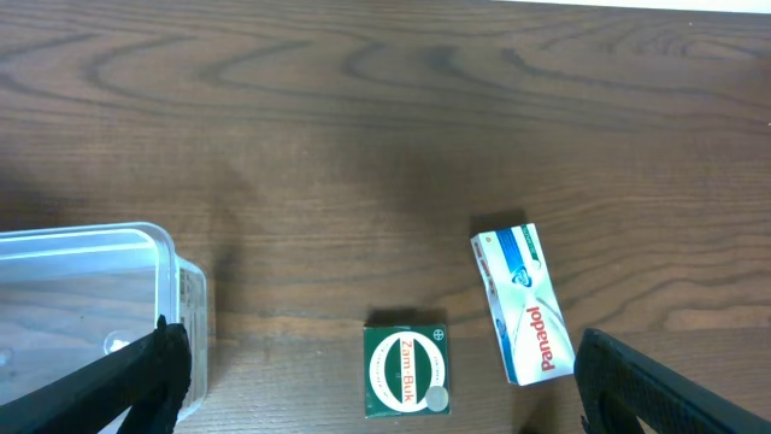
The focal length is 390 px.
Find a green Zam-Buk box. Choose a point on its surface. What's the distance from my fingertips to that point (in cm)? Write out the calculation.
Where the fingertips would meet: at (381, 359), depth ≈ 9.5 cm
Green Zam-Buk box: at (405, 350), depth ≈ 29.0 cm
Forward = object depth − fingertip depth = 29.0 − 9.5 = 19.5 cm
Right of the fingertips ≈ 1.8 cm
Down from the fingertips ≈ 6.5 cm
Distance = √(forward² + right² + down²) = √(19.5² + 1.8² + 6.5²) = 20.6 cm
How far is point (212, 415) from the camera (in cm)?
29.0
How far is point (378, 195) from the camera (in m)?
0.349
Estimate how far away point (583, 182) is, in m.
0.372
